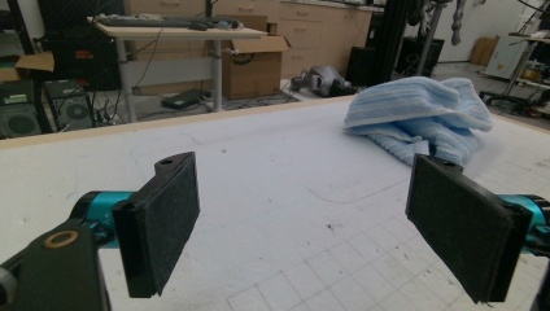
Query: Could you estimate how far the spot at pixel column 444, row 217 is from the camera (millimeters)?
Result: 81 mm
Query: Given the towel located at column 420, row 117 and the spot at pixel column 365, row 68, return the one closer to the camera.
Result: the towel located at column 420, row 117
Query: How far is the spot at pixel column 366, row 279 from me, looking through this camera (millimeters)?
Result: 185 mm
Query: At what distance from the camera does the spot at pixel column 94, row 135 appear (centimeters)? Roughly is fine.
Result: 33 cm
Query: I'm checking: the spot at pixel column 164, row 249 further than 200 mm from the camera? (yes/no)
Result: no
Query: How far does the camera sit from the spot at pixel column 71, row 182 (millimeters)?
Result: 249 mm
